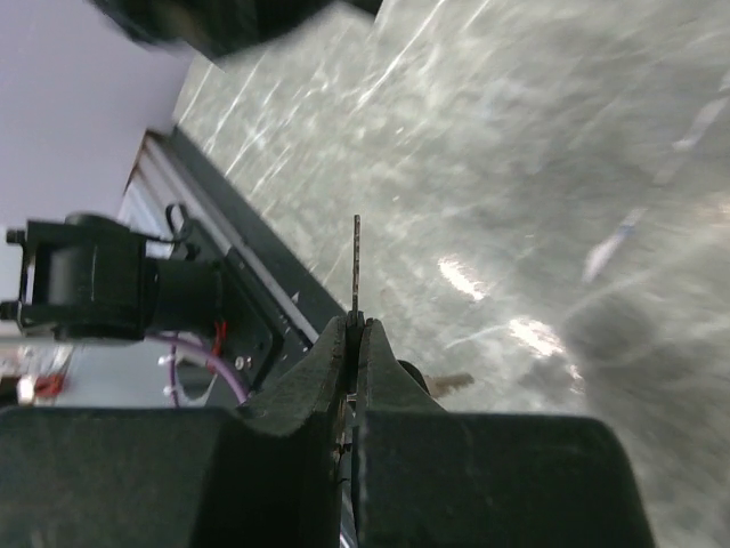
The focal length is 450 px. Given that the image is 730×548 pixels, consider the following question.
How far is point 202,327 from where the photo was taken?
0.377 m

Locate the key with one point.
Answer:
(356, 263)

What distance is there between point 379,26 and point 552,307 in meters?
0.228

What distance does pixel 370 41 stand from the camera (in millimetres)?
316

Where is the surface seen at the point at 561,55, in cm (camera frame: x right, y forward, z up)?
(9.4, 22.1, 10.7)

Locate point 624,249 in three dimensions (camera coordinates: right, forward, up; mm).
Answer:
(108, 192, 9)

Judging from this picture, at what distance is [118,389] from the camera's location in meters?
0.545

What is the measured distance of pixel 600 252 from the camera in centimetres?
19.8

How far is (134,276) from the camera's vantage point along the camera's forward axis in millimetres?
314

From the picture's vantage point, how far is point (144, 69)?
525mm

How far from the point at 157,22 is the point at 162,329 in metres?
0.301

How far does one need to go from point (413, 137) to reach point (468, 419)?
26.4 cm

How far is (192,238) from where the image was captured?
439mm

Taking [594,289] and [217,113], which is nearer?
[594,289]

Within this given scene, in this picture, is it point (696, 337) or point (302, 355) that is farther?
point (302, 355)

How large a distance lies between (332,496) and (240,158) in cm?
39.4

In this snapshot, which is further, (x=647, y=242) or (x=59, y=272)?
(x=59, y=272)

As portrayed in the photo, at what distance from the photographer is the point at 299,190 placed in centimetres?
35.1
